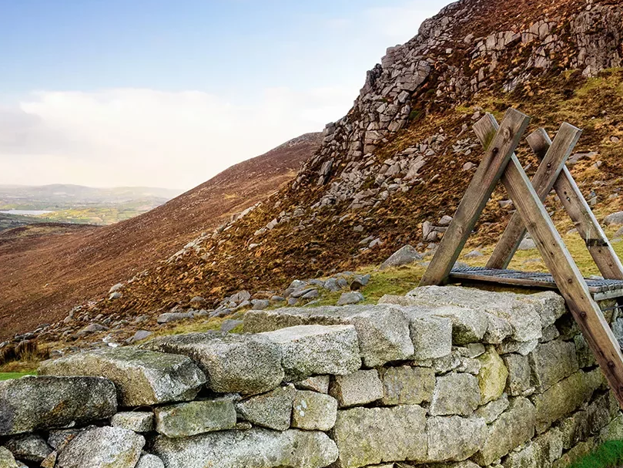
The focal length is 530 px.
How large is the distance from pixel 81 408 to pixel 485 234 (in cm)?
1436

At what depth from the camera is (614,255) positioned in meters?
6.06

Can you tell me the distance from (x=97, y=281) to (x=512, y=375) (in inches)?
903

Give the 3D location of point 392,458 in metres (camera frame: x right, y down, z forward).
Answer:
(0.64, 1.79, 4.10)

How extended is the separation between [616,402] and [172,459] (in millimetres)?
6246

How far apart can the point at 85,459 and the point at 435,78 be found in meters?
28.9

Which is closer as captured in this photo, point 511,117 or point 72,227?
point 511,117

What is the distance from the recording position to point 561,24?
1077 inches

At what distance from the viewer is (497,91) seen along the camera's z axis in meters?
26.2

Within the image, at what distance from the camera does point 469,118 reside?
24.6m

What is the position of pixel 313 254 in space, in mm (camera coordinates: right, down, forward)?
(37, 735, 17347)

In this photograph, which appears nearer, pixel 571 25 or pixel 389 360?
pixel 389 360

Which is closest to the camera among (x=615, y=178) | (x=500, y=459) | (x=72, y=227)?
(x=500, y=459)

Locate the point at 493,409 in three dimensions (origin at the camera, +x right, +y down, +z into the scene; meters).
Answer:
(1.70, 1.65, 4.87)

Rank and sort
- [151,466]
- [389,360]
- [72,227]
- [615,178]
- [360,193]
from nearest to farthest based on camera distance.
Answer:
[151,466], [389,360], [615,178], [360,193], [72,227]

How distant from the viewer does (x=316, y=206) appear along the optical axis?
76.7ft

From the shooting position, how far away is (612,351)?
5.03m

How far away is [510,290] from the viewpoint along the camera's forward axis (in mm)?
6160

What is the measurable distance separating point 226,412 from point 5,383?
1227 mm

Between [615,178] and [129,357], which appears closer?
[129,357]

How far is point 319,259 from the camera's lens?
16.6m

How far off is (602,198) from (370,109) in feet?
49.5

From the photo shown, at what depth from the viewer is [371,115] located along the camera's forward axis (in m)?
28.5
